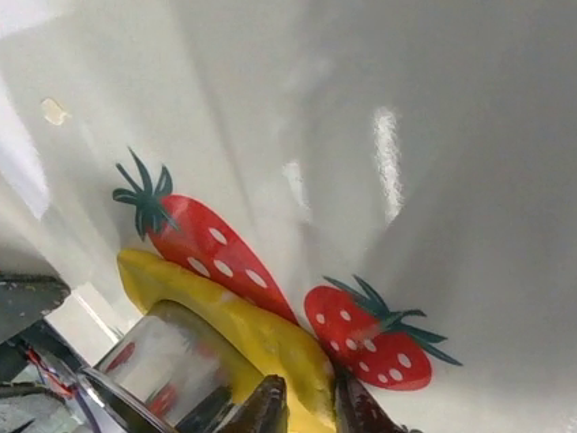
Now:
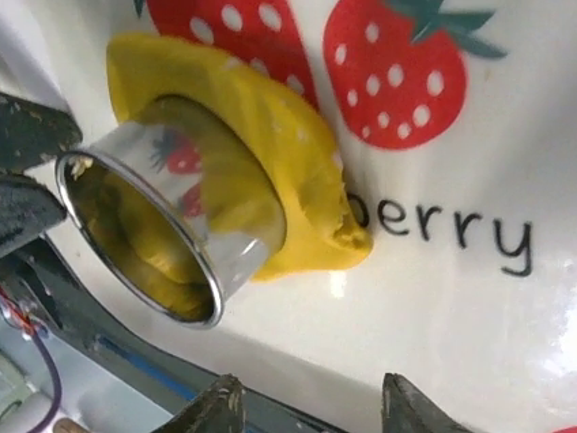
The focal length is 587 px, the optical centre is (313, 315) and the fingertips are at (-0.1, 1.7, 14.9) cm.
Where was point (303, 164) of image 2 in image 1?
[295, 373]
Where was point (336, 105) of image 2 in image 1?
[321, 346]
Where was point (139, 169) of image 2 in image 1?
[136, 383]
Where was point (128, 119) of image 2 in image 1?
[141, 310]
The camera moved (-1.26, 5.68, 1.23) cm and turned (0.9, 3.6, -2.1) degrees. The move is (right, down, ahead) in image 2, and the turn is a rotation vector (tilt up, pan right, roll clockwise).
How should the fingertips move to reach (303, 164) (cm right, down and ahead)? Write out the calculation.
Match in image 1: (295, 373)
Lens distortion: small
With the camera's turn undone = (295, 373) rotated by (-0.9, -3.6, 2.1) degrees = (256, 381)
Shift in y = 381 - 164 = 217 px
Pixels from centre = 381 - 315 = 66 px
Depth = (focal length · move down - pixels from centre · move ahead) / shift = (587 · 5.68 - 66 · 1.23) / 217 = (3334.16 - 81.18) / 217 = 3252.98 / 217 = 15.0 cm
Right of the camera = (x - centre x) · depth / focal length = (303 - 313) · 15.0 / 587 = -0.3 cm
Down from the camera = (y - centre y) · depth / focal length = (164 - 315) · 15.0 / 587 = -3.9 cm
Offset = (right, down, depth) - fingertips = (-0.3, -3.9, 15.0) - (-0.1, 1.7, 14.9) = (-0.2, -5.6, 0.1) cm
Between the fingers? no
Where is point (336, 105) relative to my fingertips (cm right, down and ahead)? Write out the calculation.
Match in image 1: (321, 346)
Lens distortion: small
With the camera's turn undone = (321, 346) rotated by (-0.9, -3.6, 2.1) degrees = (283, 355)
Shift in y = 355 - 105 = 250 px
Pixels from centre = 355 - 315 = 40 px
Depth = (focal length · move down - pixels from centre · move ahead) / shift = (587 · 5.68 - 40 · 1.23) / 250 = (3334.16 - 49.2) / 250 = 3284.96 / 250 = 13.1 cm
Right of the camera = (x - centre x) · depth / focal length = (336 - 313) · 13.1 / 587 = 0.5 cm
Down from the camera = (y - centre y) · depth / focal length = (105 - 315) · 13.1 / 587 = -4.7 cm
Offset = (right, down, depth) - fingertips = (0.5, -4.7, 13.1) - (-0.1, 1.7, 14.9) = (0.6, -6.4, -1.8) cm
Between the fingers? no
